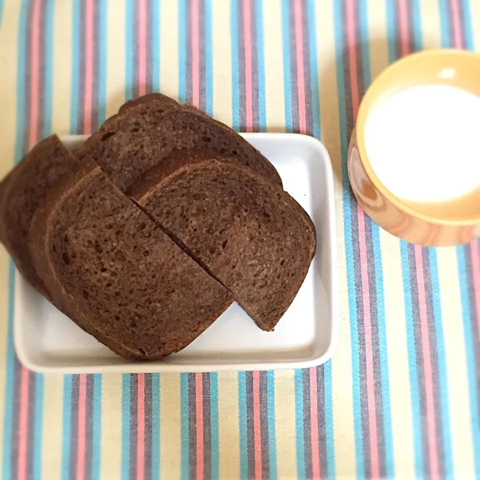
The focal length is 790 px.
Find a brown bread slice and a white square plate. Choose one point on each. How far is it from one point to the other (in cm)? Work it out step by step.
Brown bread slice: at (161, 138), depth ≈ 49.9 cm
White square plate: at (233, 326), depth ≈ 51.9 cm
Gap across the image ≈ 12.9 cm
Depth gap = 51.9 − 49.9 = 2.0 cm
Total distance = √(gap across the image² + depth gap²) = √(12.9² + 2.0²) = 13.1 cm
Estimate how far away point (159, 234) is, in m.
0.488
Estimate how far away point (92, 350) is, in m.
0.512
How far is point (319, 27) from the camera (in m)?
0.560
